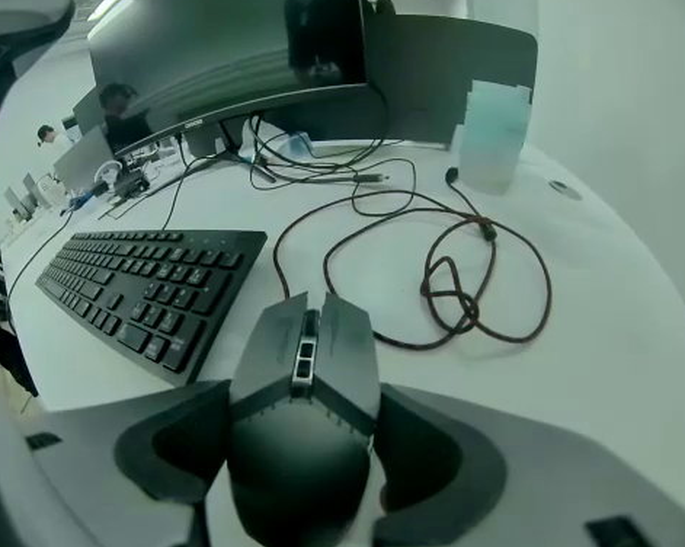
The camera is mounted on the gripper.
(1) From the camera, how far is the spot at pixel (229, 195)? [cm] Reply in plain English.
Solution: The depth of the spot at pixel (229, 195) is 29.3 cm.
(2) I need to know which of the spot at pixel (426, 234) and the spot at pixel (266, 194) is farther from the camera. Reply in plain English.
Solution: Ranking the spot at pixel (426, 234) and the spot at pixel (266, 194) by depth, the farther comes out as the spot at pixel (266, 194).
(3) What distance is the spot at pixel (122, 162) from the camera at? [cm] Reply in plain English.
Solution: The spot at pixel (122, 162) has a depth from the camera of 54.4 cm.
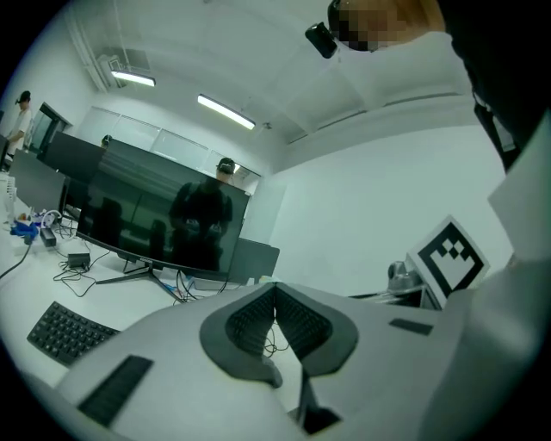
(4) From the camera, how far is the spot at pixel (256, 148)? [cm] Reply in plain English.
Solution: The depth of the spot at pixel (256, 148) is 294.2 cm.
(5) I need to know which of the spot at pixel (222, 143) and the spot at pixel (318, 174) is farther from the camera. Reply in plain English.
Solution: Ranking the spot at pixel (222, 143) and the spot at pixel (318, 174) by depth, the farther comes out as the spot at pixel (222, 143).
(6) What distance is the spot at pixel (177, 157) from the camera at? [cm] Reply in plain English.
Solution: The spot at pixel (177, 157) has a depth from the camera of 210.8 cm.
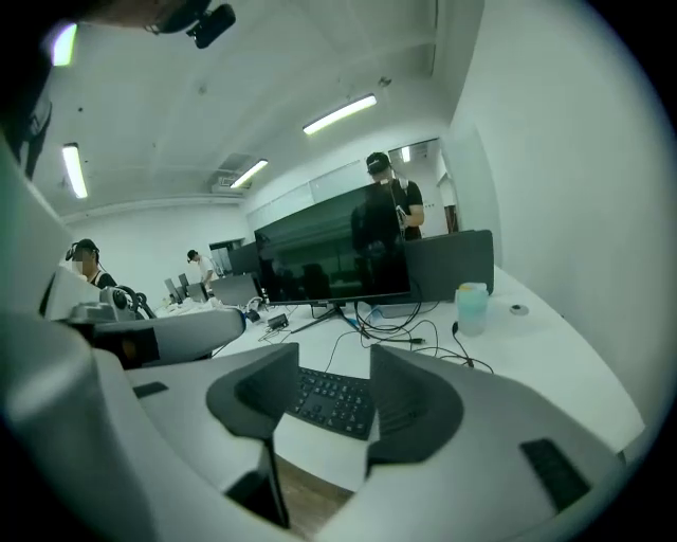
(7) From the camera, how far is the spot at pixel (432, 134)? [cm] Reply in plain English.
Solution: The depth of the spot at pixel (432, 134) is 190.4 cm.
(8) I need to know which of the spot at pixel (306, 320) and the spot at pixel (314, 340) is farther from the camera. Reply in plain English.
Solution: Ranking the spot at pixel (306, 320) and the spot at pixel (314, 340) by depth, the farther comes out as the spot at pixel (306, 320).
(9) What distance is the spot at pixel (443, 161) from the camera at? [cm] Reply in plain English.
Solution: The spot at pixel (443, 161) has a depth from the camera of 204.8 cm.
